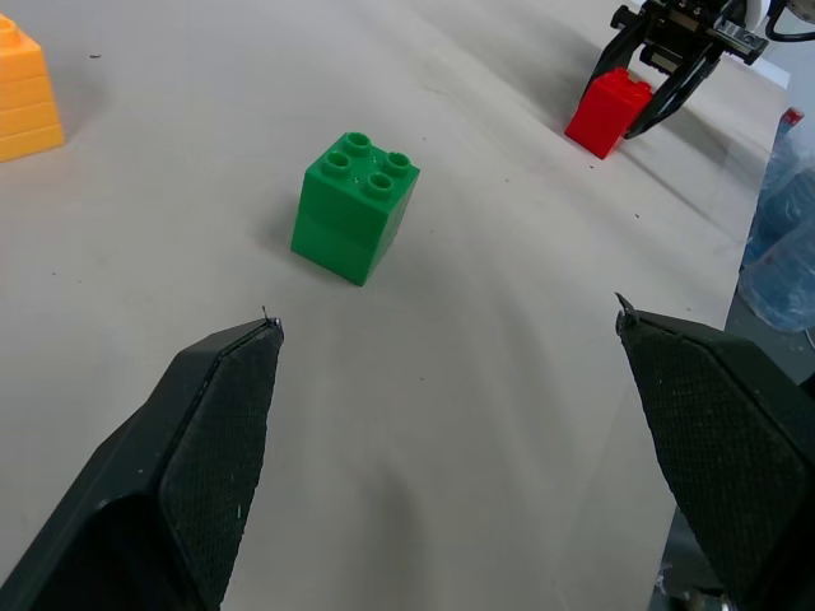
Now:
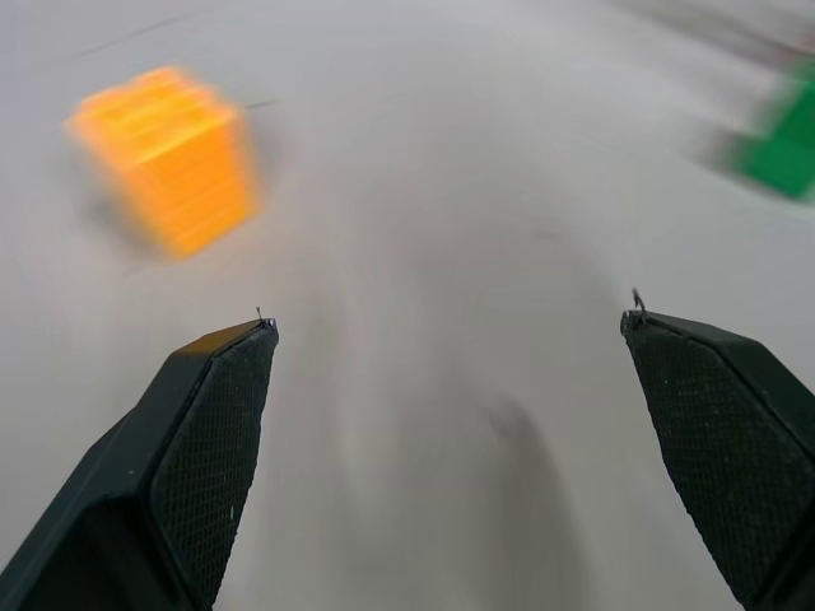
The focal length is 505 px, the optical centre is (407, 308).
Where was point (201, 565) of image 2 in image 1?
on the gripper
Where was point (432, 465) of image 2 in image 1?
hidden
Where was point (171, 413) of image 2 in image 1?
on the gripper
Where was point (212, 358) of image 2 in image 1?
on the gripper
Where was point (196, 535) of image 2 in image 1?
on the gripper
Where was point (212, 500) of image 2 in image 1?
on the gripper
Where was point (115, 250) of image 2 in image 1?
out of view
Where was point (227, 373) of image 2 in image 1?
on the gripper
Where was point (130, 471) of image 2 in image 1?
on the gripper
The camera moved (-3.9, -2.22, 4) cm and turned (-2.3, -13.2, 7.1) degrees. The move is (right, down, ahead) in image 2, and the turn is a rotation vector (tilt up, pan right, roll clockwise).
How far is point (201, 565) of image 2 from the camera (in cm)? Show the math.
Same point in image 1: it moves with the camera, so can't triangulate
Depth by eye ~ 6.5 cm
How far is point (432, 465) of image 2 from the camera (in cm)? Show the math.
Same point in image 1: hidden, so can't triangulate
Depth by eye ~ 12.9 cm
